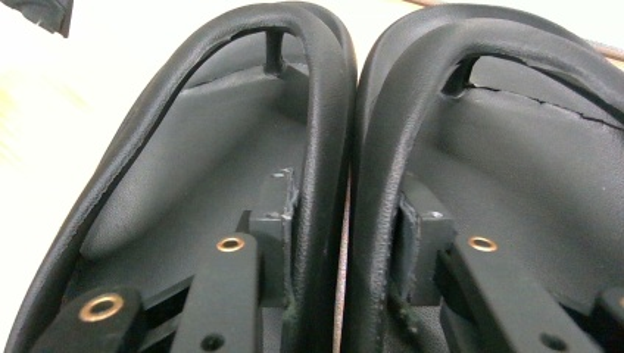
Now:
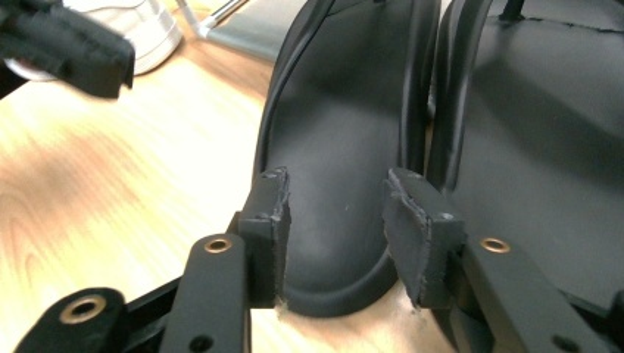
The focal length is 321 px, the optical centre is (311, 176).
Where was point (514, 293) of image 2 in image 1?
on the gripper
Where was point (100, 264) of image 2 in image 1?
[75, 148]
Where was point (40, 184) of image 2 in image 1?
out of view
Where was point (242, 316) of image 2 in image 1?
on the gripper
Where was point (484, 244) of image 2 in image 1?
on the gripper
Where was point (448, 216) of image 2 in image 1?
on the gripper
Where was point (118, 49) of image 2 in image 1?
moved
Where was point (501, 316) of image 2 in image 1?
on the gripper
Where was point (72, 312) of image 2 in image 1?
on the gripper
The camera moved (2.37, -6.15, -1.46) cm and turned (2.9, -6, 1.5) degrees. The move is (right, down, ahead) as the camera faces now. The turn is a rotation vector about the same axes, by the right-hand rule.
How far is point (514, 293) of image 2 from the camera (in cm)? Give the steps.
In image 1: it moves with the camera, so can't triangulate
Estimated depth ≈ 5.4 cm
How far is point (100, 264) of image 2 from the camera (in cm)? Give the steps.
In image 1: (75, 148)
Lens distortion: small
Without the rotation = (75, 148) rotated by (-2.9, 6, -1.5) degrees = (123, 171)
Disparity in y = 171 - 264 = -93 px
Pixels from centre = 171 - 176 = -5 px
Depth = (focal length · move down - pixels from centre · move ahead) / disparity = (321 · (-6.15) - (-5) · (-1.46)) / (-93) = (-1974.15 - 7.3) / (-93) = -1981.45 / (-93) = 21.3 cm
